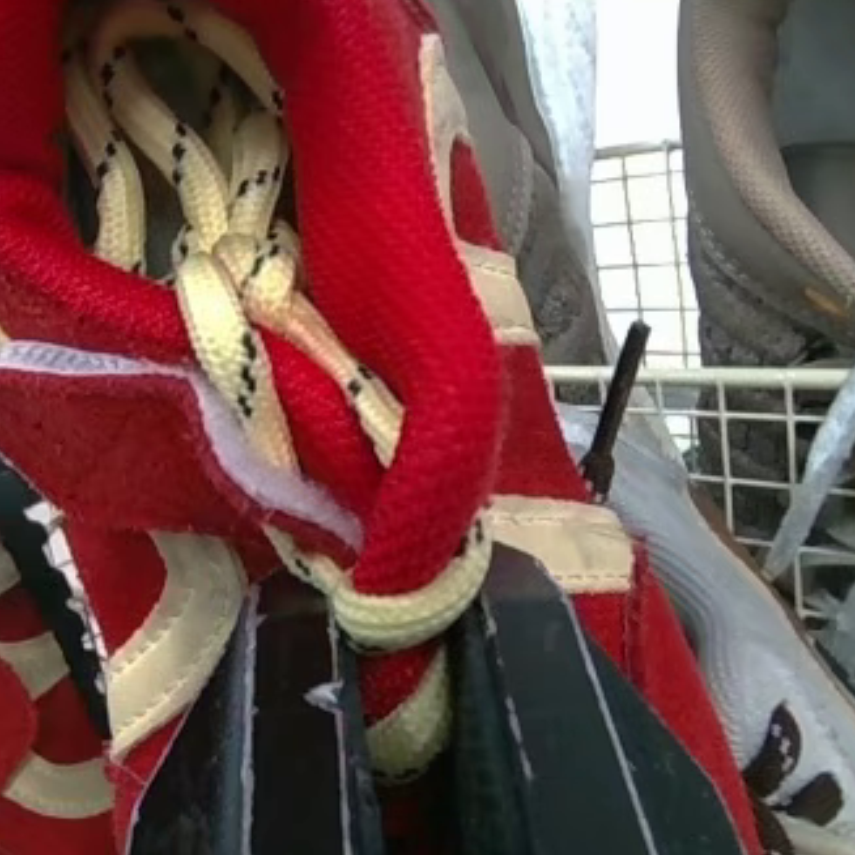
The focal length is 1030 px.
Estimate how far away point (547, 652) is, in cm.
7.0
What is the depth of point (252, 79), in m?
0.084
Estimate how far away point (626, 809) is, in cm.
6.3
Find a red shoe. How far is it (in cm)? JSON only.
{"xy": [207, 417], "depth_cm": 7.7}
